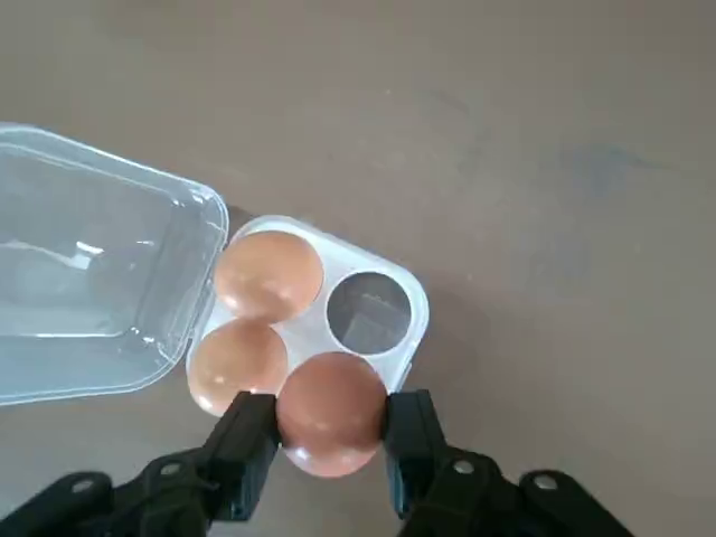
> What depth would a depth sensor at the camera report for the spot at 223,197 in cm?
24.2cm
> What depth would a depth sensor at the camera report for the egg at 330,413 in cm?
12.2cm
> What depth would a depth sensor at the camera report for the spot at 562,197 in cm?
22.7cm
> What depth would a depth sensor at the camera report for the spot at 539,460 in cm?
24.1cm
